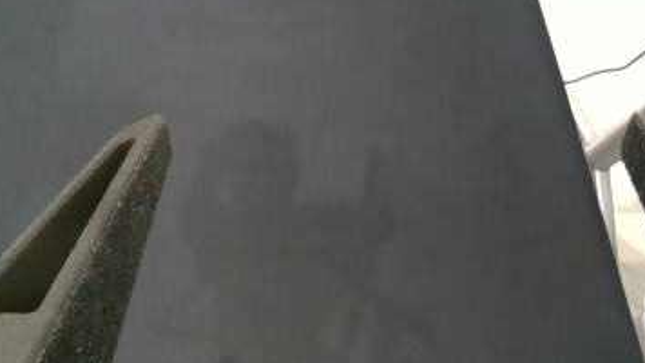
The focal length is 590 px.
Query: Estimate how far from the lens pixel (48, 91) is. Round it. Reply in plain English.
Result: The distance from the camera to pixel (48, 91) is 38 centimetres.
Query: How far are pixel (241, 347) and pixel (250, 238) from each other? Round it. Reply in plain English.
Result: Between pixel (241, 347) and pixel (250, 238), the distance is 6 centimetres.
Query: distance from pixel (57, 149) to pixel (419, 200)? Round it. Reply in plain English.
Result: The straight-line distance between pixel (57, 149) and pixel (419, 200) is 23 centimetres.
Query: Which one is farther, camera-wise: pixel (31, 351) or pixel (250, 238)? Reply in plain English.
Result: From the camera's viewpoint, the farther of pixel (31, 351) and pixel (250, 238) is pixel (250, 238).
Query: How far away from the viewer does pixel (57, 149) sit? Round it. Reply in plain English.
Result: From the lens, pixel (57, 149) is about 37 centimetres away.
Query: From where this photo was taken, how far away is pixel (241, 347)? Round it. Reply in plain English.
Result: Seen from the camera, pixel (241, 347) lies at a depth of 34 centimetres.
